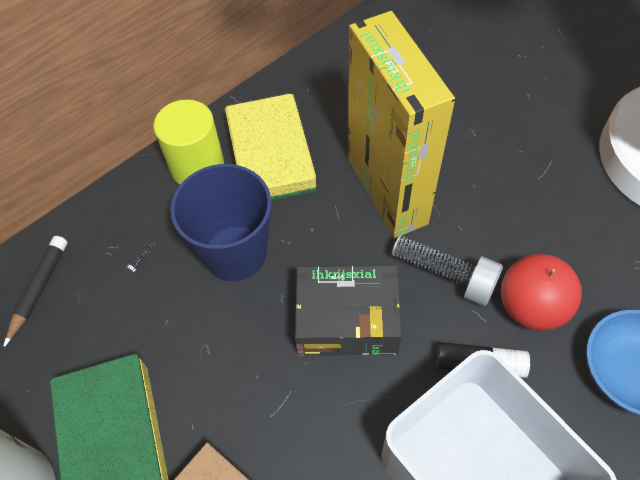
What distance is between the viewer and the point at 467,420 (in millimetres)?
516

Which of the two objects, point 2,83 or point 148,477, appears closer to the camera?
point 148,477

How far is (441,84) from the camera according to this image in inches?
18.35

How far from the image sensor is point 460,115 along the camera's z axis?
66.9cm

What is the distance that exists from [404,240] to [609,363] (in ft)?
0.63

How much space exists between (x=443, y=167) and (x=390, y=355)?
0.647 ft

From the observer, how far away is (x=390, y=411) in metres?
0.52

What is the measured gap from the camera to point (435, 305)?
56.8 centimetres

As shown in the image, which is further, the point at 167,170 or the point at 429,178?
the point at 167,170

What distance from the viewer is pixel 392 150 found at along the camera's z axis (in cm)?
51.4

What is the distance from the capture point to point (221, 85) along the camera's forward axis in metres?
1.07

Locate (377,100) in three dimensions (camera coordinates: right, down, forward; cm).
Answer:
(4.3, -10.5, 50.3)

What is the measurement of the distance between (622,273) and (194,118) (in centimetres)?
39.7

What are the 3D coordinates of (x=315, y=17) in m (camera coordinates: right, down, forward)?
(-0.008, -0.374, 1.120)

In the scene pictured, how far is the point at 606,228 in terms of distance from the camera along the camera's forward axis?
600 mm

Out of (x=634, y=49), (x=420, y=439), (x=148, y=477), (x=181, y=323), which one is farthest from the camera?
(x=634, y=49)

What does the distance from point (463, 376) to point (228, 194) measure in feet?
0.80
